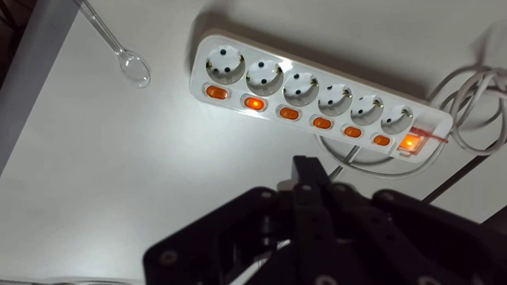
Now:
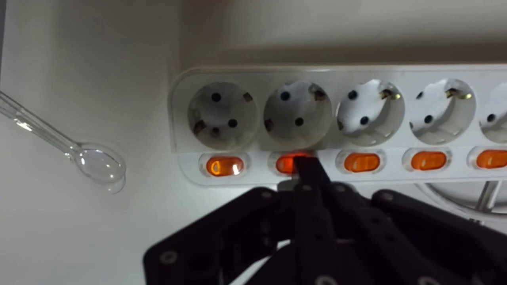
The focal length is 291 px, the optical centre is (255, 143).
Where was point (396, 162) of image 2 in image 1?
[306, 119]
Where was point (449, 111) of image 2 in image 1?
[341, 101]
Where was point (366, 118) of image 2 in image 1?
[299, 91]
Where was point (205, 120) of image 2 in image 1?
[212, 62]
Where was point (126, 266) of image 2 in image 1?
[129, 135]
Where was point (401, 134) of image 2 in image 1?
[312, 105]
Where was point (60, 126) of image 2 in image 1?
[117, 35]
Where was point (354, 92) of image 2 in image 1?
[297, 75]
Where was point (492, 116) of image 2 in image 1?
[361, 111]
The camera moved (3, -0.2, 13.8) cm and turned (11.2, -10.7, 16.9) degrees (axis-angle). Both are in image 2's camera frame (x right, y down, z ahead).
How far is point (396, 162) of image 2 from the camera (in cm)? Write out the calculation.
Match in image 1: (306, 119)
Lens distortion: small
With the camera's turn undone = (306, 119) rotated by (-11.2, 10.7, -16.9) degrees = (362, 153)
Disparity in x = 362 - 396 = -34 px
Pixels from centre = 362 - 255 = 107 px
Depth = (focal length · move right - pixels from centre · move ahead) / disparity = (291 · 3 - 107 · 13.8) / (-34) = (873 - 1476.6) / (-34) = -603.6 / (-34) = 17.8 cm
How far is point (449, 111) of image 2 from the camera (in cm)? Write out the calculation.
Match in image 1: (341, 101)
Lens distortion: small
With the camera's turn undone = (341, 101) rotated by (-11.2, 10.7, -16.9) degrees = (393, 124)
Disparity in x = 393 - 449 = -56 px
Pixels from centre = 393 - 255 = 138 px
Depth = (focal length · move right - pixels from centre · move ahead) / disparity = (291 · 3 - 138 · 13.8) / (-56) = (873 - 1904.4) / (-56) = -1031.4 / (-56) = 18.4 cm
